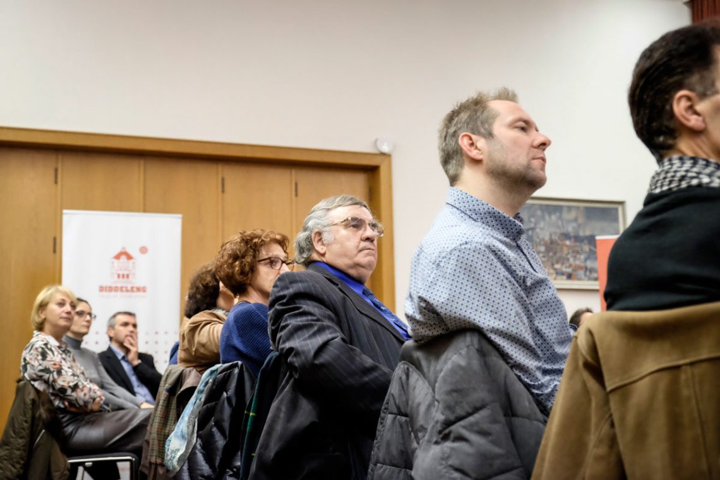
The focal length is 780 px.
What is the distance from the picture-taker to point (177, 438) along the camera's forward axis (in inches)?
111

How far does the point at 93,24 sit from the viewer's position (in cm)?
575

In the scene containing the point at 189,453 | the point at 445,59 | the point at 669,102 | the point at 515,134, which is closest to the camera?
the point at 669,102

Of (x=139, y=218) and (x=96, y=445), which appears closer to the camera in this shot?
(x=96, y=445)

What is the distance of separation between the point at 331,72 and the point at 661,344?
549 centimetres

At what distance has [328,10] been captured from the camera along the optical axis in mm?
6367

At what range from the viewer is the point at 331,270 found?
2768 mm

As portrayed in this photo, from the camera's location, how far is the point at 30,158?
5613 millimetres

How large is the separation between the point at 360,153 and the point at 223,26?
146 centimetres

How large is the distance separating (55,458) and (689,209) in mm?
3677

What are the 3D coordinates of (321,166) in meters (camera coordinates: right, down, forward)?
(-0.32, -0.60, 6.31)

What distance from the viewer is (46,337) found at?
4.75 metres

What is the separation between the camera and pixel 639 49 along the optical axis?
7312 millimetres

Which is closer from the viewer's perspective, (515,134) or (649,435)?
(649,435)

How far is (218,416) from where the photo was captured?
274cm

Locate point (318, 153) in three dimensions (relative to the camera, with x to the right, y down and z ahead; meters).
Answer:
(-0.33, -0.69, 6.18)

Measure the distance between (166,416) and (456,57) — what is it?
440 cm

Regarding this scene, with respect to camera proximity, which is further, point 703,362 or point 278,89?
point 278,89

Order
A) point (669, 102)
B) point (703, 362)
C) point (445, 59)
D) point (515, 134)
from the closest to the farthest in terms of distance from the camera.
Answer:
point (703, 362)
point (669, 102)
point (515, 134)
point (445, 59)

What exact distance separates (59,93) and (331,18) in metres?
2.22

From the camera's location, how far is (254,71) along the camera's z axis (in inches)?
240

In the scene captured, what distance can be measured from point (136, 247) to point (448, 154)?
14.1 feet

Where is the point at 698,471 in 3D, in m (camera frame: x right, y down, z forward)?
(0.45, 0.30, 1.02)
